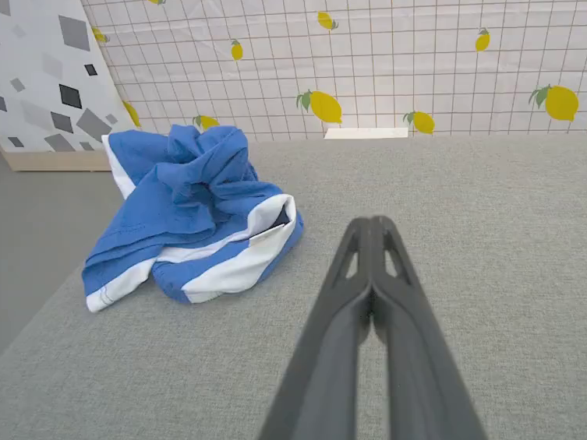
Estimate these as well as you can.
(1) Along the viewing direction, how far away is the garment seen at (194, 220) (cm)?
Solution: Approx. 33.3 centimeters.
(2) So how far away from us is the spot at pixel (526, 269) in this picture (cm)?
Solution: Approx. 26.2 centimeters.
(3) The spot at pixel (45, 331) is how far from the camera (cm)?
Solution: Approx. 34.3 centimeters.
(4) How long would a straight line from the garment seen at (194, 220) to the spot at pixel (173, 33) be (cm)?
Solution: Approx. 80.8 centimeters.
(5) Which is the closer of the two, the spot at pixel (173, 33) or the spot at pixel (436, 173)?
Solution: The spot at pixel (436, 173).
